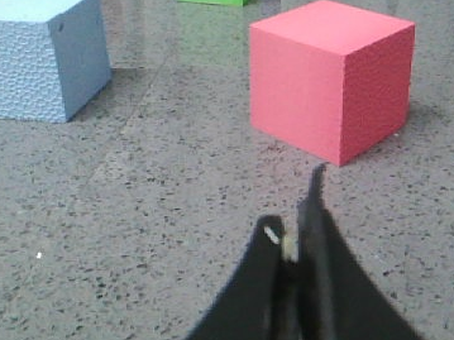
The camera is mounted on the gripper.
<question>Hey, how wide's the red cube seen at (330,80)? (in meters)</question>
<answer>0.085 meters</answer>
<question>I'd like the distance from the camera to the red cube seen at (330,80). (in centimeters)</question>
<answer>Depth: 28.9 centimeters.</answer>
